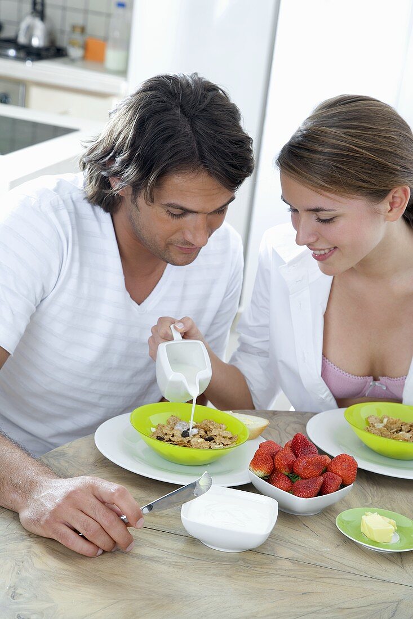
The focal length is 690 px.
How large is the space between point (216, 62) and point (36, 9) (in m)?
1.87

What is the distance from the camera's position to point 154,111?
1.41 metres

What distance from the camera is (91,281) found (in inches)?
59.1

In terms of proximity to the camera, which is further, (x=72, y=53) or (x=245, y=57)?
(x=72, y=53)

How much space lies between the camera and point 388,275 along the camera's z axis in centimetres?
161

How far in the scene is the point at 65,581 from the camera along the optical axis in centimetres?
87

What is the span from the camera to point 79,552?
92 centimetres

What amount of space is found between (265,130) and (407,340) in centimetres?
190

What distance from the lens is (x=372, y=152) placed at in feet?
4.43

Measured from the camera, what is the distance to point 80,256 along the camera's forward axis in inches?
58.8

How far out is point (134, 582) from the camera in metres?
0.88

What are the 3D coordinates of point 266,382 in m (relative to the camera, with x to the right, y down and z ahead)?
(0.15, 0.18, 1.74)

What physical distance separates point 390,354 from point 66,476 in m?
0.83

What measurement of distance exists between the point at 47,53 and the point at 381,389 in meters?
3.50

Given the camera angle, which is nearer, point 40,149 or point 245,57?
point 40,149

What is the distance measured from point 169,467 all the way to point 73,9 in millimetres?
4268

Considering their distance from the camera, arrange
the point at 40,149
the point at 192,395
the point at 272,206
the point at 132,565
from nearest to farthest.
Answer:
1. the point at 132,565
2. the point at 192,395
3. the point at 40,149
4. the point at 272,206

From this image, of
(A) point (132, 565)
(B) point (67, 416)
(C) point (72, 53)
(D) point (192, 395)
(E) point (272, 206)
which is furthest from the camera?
(C) point (72, 53)

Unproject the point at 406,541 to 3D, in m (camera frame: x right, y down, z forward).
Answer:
(0.29, 0.34, 1.01)

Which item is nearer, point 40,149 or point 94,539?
point 94,539

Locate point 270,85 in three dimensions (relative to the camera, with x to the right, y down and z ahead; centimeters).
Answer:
(29, -104, 320)

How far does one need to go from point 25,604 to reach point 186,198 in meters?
0.82

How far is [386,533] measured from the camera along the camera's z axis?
3.28ft
